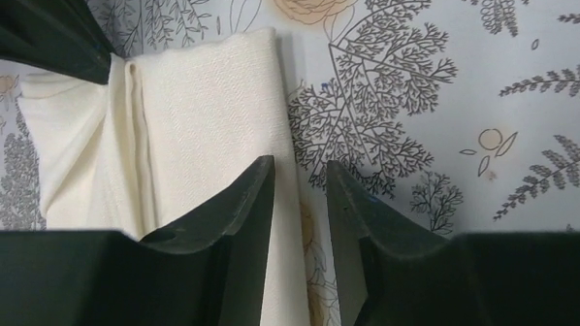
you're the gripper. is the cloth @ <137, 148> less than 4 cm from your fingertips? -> no
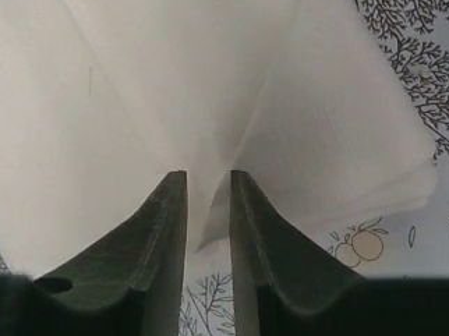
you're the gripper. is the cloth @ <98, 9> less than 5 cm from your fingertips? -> no
